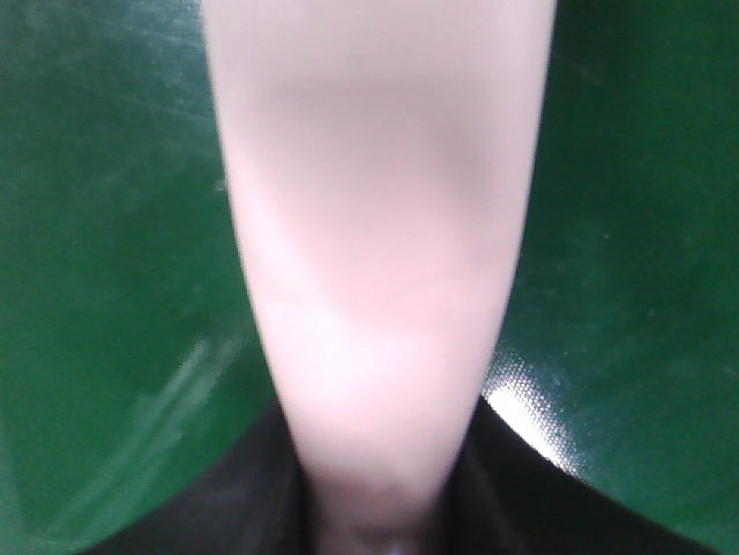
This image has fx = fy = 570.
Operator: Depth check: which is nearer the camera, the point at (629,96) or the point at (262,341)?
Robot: the point at (629,96)
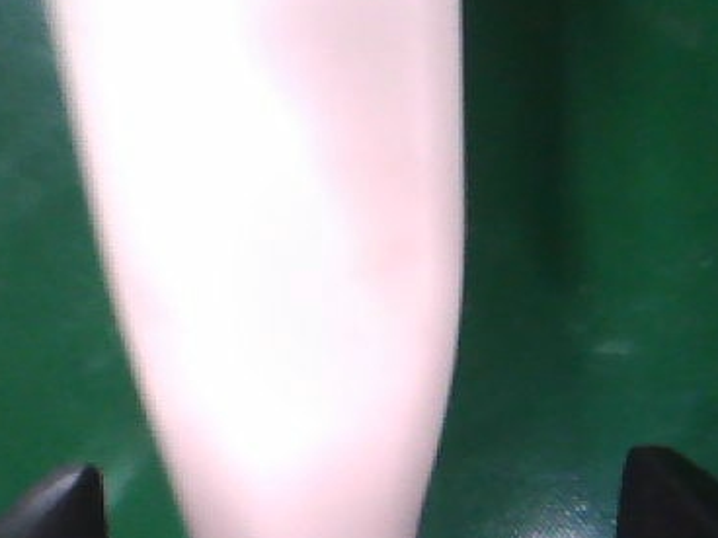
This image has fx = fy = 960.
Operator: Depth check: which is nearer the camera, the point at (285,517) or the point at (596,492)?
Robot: the point at (285,517)
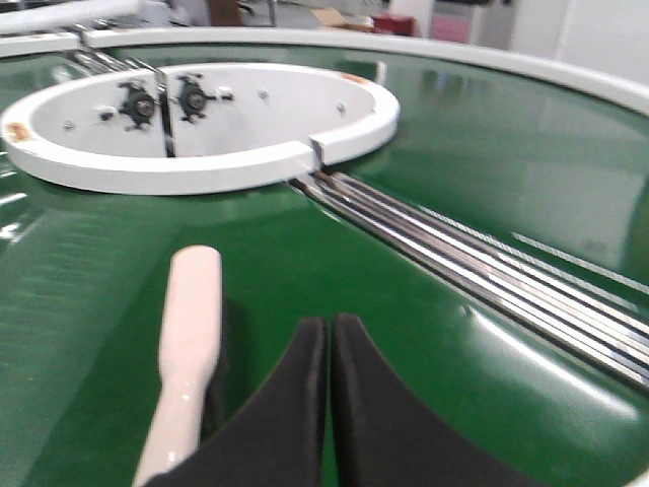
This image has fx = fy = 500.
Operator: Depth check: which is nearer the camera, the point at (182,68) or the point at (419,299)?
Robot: the point at (419,299)
